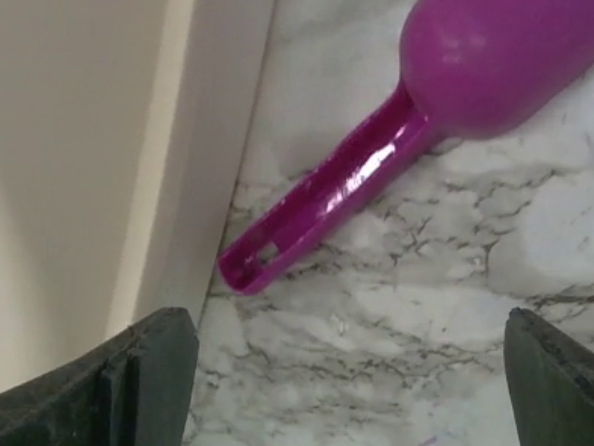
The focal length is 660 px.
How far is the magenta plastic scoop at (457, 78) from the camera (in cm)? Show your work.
True size ~ 5.4 cm
Opposite edges: (410, 15), (499, 134)
Size in pixels = sqrt((499 - 410)**2 + (134 - 15)**2) = 149 px
Depth = focal length * true size / size in pixels = 660 * 5.4 / 149 = 23.9 cm
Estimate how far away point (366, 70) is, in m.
0.284
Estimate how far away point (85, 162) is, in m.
0.216
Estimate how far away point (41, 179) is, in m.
0.207
